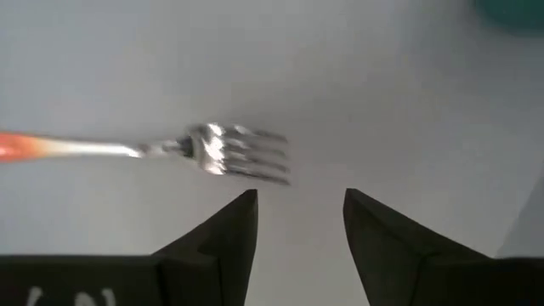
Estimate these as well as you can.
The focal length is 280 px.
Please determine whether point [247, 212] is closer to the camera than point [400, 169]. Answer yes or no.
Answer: Yes
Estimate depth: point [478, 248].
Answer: 14.6cm
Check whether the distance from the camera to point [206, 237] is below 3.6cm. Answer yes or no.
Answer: No
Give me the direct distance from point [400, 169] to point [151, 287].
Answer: 13.7cm
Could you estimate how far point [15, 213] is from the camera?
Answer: 19.2cm
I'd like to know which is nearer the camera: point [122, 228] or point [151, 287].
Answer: Point [151, 287]
